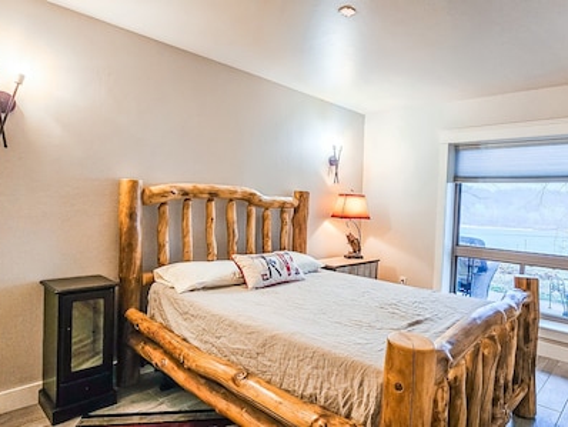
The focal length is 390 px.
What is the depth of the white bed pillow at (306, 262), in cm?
327.7
